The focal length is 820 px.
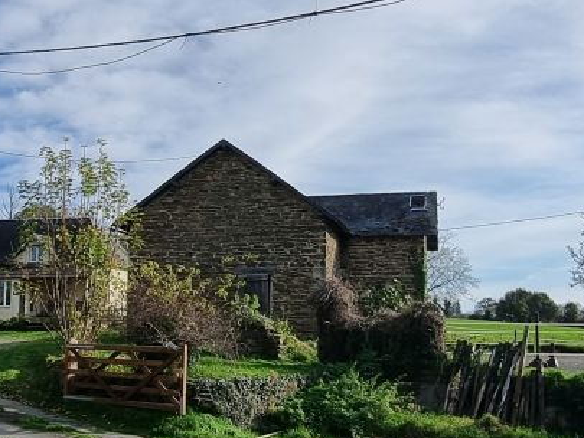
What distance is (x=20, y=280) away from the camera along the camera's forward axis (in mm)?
21067

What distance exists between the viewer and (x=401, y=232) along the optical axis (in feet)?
94.5

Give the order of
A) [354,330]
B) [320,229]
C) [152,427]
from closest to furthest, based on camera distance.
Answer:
[152,427], [354,330], [320,229]

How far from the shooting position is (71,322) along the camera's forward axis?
19481mm

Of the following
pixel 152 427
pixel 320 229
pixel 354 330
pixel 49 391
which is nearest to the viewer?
pixel 152 427

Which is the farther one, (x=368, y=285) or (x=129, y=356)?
(x=368, y=285)

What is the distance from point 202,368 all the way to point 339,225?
1186cm

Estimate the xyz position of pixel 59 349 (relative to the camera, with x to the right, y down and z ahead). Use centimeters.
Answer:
(-612, 344, 2139)

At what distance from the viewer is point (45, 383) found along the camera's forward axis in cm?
1669

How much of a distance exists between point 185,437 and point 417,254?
16955 millimetres

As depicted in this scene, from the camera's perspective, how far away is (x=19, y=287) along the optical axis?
20733 mm

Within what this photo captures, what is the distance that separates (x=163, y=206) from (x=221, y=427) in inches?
588

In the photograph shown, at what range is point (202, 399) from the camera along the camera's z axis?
14510mm

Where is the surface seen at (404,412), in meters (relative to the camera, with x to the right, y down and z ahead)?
(2.19, 3.78, 15.79)

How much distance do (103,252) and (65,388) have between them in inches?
198

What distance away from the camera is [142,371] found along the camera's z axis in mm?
14717

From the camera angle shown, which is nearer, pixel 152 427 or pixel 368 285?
pixel 152 427

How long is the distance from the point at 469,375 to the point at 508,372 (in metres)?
0.91

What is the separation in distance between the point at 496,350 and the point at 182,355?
7229 millimetres

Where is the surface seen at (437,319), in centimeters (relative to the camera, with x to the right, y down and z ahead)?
(339, 234, 1898)

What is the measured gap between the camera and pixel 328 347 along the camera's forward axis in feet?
67.2

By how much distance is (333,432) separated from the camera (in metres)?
14.6

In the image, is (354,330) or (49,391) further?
(354,330)
